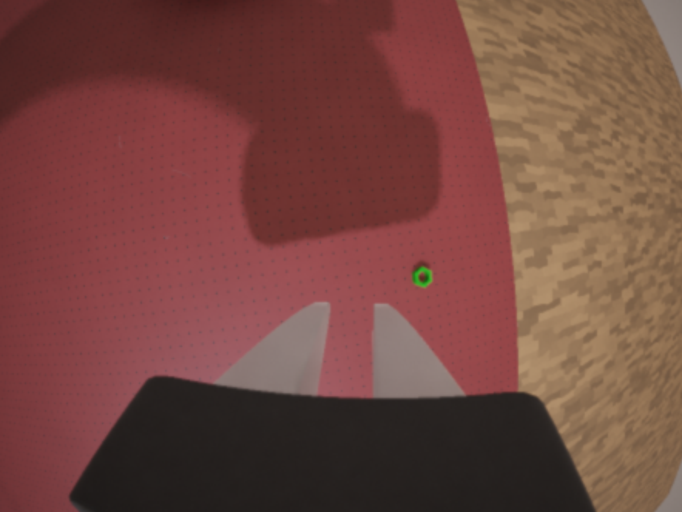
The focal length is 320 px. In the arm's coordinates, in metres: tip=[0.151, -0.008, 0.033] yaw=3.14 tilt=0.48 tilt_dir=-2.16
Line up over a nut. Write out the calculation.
Nut: pixel (426, 279)
Where the gripper would land: (332, 295)
Gap right in the picture ≈ 0.069 m
Gap up in the picture ≈ 0.011 m
Picture right, in the arm's axes = (cos(yaw), sin(yaw)) = (cos(3.14), sin(3.14)) = (-1.000, 0.002)
Picture up, in the arm's axes = (-sin(yaw), cos(yaw)) = (-0.002, -1.000)
Move = gap right × picture right + gap up × picture up = 0.069 × (-1.000, 0.002) + 0.011 × (-0.002, -1.000) = (-0.069, -0.011) m
Target = tip + move = (0.151, -0.008) + (-0.069, -0.011) = (0.082, -0.019) m
Distance to move = √((-0.069)² + (-0.011)²) = 0.070 m
Lined up before the move (within 0.02 m)? 0.070 ≥ 0.02, so no
